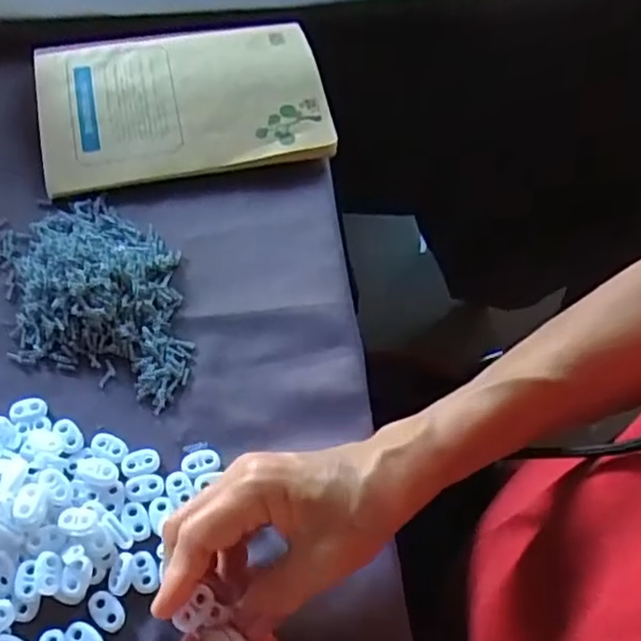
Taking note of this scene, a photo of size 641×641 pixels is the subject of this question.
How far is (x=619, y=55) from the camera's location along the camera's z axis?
1.959 ft

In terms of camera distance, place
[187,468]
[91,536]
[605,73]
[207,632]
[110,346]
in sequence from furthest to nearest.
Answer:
[605,73], [110,346], [187,468], [91,536], [207,632]

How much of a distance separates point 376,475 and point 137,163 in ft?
1.013

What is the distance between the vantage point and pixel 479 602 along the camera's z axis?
38.2 centimetres

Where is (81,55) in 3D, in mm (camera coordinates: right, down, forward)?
(-188, -204, 539)

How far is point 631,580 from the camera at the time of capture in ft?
0.939

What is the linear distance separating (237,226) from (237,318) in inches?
3.08

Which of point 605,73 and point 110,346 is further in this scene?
point 605,73

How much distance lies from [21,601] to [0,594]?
0.012 meters

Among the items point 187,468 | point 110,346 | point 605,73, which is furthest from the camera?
point 605,73

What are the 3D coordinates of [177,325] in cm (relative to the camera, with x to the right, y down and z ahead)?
(-9.3, 0.4, 43.1)

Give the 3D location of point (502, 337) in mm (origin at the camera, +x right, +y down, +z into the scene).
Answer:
(301, 37, 1209)

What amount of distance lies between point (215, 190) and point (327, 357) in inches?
6.18

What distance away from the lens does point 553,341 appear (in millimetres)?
367

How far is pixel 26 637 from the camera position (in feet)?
1.048

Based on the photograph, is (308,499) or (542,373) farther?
(542,373)

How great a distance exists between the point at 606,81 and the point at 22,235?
1.548ft

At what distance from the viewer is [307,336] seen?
438 millimetres

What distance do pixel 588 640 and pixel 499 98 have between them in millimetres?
437

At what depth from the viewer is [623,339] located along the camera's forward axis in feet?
1.169

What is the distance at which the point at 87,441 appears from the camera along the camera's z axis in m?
0.383

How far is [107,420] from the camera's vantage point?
393 mm

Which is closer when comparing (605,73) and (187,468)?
(187,468)
